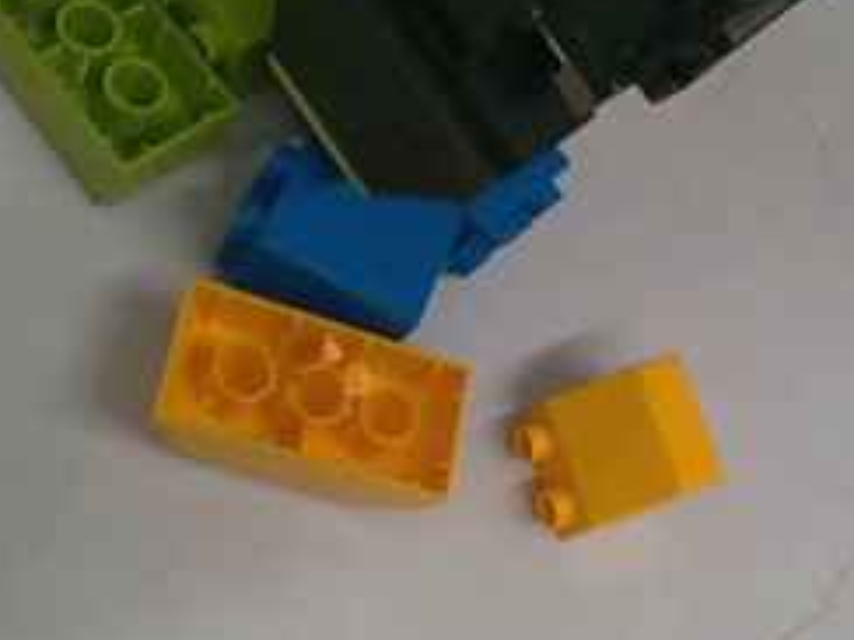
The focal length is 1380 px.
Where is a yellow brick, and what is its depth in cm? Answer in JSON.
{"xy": [621, 449], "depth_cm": 31.1}
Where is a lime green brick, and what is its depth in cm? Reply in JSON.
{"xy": [124, 92], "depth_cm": 29.6}
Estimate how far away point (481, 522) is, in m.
0.32
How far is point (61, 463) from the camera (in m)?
0.28
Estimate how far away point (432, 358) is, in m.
0.30
